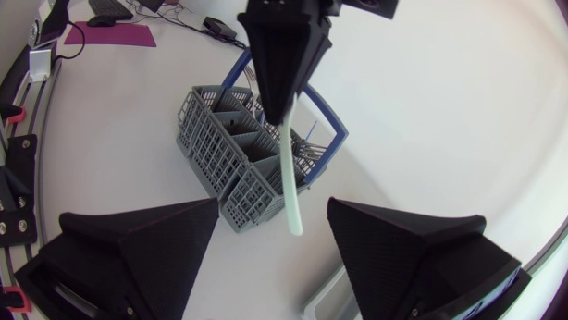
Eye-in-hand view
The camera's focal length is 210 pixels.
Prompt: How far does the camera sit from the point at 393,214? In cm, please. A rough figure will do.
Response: About 7 centimeters.

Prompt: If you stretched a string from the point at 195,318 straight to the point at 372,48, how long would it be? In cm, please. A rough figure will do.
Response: Roughly 91 centimeters in a straight line.

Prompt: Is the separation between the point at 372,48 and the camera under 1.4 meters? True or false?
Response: true

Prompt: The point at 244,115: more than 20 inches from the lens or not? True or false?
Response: false

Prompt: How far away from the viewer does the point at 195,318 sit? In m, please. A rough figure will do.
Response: Roughly 0.18 meters from the viewpoint.

